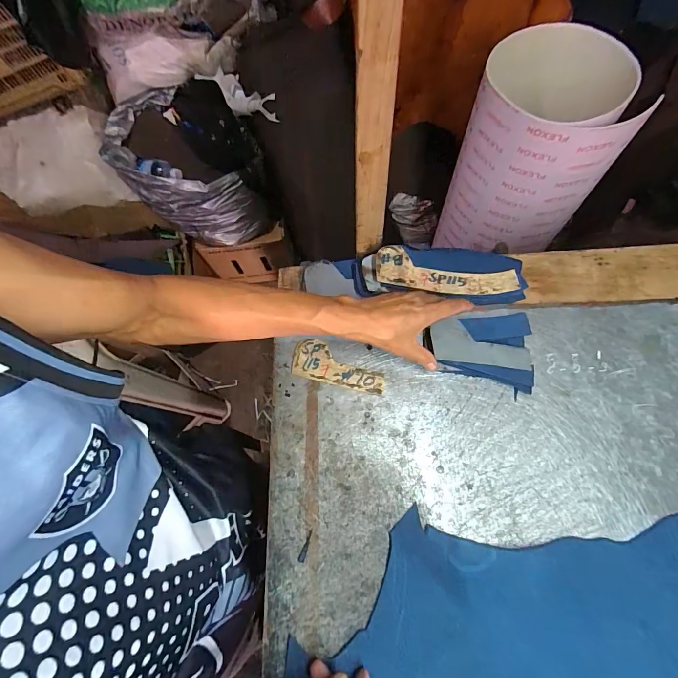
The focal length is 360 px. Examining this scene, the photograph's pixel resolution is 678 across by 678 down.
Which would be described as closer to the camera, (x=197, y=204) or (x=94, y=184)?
(x=197, y=204)

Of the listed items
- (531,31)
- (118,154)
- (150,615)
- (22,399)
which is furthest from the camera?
(118,154)

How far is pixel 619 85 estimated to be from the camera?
0.782 meters

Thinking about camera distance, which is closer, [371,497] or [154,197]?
[371,497]

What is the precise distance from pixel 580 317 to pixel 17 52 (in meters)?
1.658

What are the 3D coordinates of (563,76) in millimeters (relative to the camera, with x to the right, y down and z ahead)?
(488, -568, 776)

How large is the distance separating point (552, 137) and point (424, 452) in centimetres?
57.4

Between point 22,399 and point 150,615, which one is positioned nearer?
point 22,399

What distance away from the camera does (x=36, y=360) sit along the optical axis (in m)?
0.209

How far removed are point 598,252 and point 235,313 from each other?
21.83 inches

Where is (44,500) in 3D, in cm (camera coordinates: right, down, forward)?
(-16.7, 9.2, 20.3)

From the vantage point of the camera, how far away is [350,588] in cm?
40.5

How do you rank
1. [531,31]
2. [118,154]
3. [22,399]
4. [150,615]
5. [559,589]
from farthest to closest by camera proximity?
[118,154] > [531,31] > [559,589] > [150,615] > [22,399]

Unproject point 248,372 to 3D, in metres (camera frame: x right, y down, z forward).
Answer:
(-0.375, 0.139, 1.482)

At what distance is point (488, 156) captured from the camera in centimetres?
71.9

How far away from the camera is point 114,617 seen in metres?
0.250

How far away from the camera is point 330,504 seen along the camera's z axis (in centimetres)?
43.7

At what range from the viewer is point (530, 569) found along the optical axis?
0.408 meters

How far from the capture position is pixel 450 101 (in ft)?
3.307

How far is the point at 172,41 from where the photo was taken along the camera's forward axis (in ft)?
3.504

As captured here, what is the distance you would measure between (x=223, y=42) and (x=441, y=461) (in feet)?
4.404

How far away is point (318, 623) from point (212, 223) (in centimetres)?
118.7

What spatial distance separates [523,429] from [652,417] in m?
0.168
